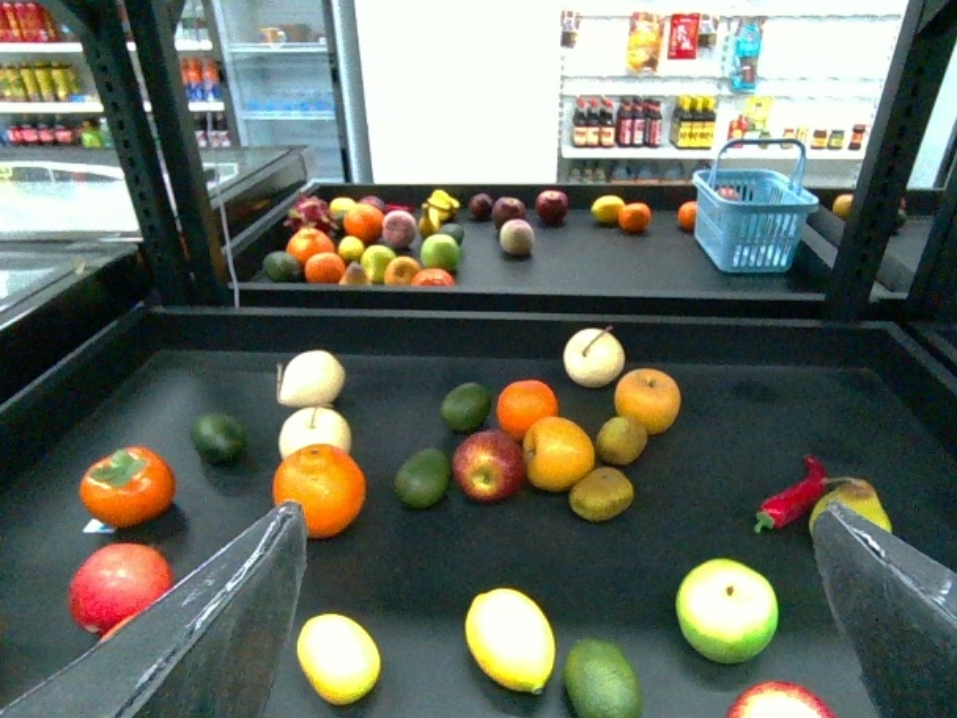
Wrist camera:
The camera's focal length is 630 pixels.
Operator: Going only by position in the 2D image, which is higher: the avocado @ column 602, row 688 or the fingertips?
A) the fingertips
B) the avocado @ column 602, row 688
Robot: A
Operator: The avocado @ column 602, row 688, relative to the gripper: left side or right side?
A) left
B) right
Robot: B
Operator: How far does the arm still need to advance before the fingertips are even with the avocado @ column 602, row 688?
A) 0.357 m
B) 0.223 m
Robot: B
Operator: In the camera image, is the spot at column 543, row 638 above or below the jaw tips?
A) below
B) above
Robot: A
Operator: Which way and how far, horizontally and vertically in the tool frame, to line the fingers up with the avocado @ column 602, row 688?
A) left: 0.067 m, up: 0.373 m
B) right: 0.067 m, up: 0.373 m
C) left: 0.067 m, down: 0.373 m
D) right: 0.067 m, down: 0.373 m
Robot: D
